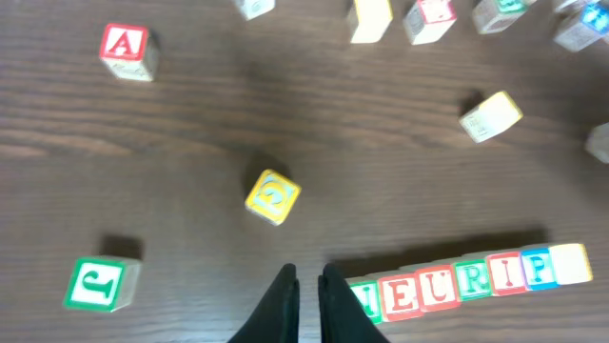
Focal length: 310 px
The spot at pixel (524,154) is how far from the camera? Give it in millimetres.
roughly 303 millimetres
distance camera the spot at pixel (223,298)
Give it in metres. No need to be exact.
roughly 0.23 metres
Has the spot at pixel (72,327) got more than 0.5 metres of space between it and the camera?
no
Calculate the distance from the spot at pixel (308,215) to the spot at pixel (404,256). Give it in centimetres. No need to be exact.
roughly 9 centimetres
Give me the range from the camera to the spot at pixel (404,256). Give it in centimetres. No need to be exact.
roughly 26 centimetres
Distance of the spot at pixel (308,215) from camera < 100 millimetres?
no
